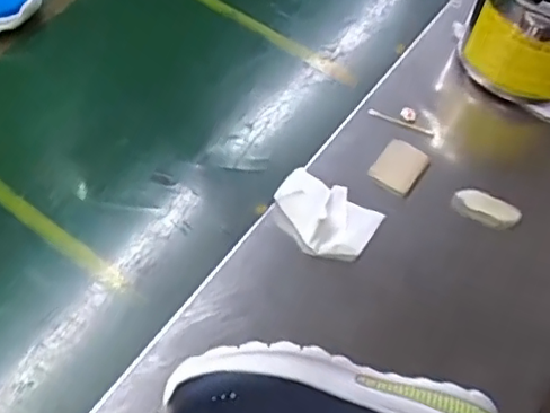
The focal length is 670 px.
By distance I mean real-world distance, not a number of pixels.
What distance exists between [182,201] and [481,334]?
0.289 meters

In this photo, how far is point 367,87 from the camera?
754 mm

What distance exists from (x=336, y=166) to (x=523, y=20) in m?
0.213

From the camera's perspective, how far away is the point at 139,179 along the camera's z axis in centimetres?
63.5

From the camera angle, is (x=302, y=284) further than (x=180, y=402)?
Yes

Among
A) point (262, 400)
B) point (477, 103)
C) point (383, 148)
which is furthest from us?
point (477, 103)

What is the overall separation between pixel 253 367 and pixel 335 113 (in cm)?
36.4

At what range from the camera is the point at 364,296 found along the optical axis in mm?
596

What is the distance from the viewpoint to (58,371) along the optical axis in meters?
0.536

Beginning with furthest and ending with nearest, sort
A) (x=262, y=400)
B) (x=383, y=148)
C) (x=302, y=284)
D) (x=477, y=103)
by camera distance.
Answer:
(x=477, y=103) > (x=383, y=148) > (x=302, y=284) > (x=262, y=400)

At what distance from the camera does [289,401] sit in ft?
1.429

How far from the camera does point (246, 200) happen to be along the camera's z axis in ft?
2.126

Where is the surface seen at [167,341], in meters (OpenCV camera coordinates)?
(-0.086, 0.108, 0.530)

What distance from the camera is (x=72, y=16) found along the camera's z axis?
0.755m

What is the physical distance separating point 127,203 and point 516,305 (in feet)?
1.165

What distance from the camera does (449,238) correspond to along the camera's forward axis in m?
0.626

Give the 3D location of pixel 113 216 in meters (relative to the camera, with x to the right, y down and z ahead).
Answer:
(-0.152, 0.009, 0.613)

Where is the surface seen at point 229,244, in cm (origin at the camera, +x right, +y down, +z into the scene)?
(-4.3, 3.5, 62.2)

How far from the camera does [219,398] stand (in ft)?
1.442

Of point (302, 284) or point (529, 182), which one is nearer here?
point (302, 284)

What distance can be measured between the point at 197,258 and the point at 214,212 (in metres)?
0.052

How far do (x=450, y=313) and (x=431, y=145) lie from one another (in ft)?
0.563

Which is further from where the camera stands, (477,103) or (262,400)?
(477,103)
